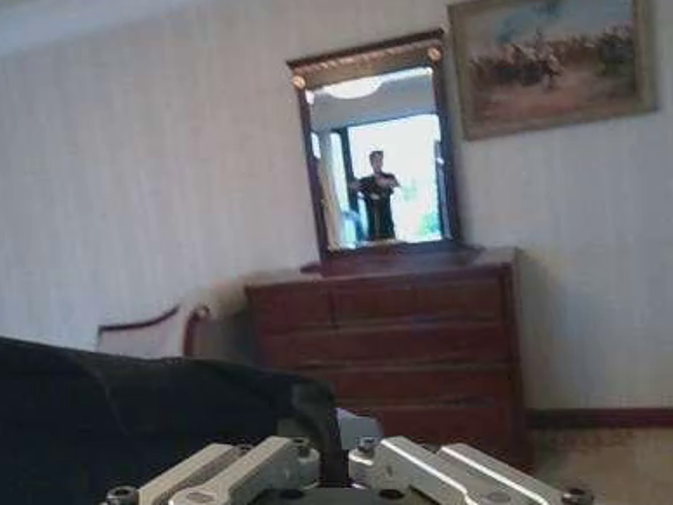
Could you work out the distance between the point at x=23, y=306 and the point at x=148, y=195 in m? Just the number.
1.16

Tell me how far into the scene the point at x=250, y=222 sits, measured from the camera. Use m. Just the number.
3.54

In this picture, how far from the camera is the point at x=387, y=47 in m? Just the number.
3.14

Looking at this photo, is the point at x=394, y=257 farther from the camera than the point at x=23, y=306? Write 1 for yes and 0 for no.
0

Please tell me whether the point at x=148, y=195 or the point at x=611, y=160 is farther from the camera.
point at x=148, y=195

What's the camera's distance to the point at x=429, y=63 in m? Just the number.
3.13

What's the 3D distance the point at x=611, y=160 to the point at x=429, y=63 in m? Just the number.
0.90

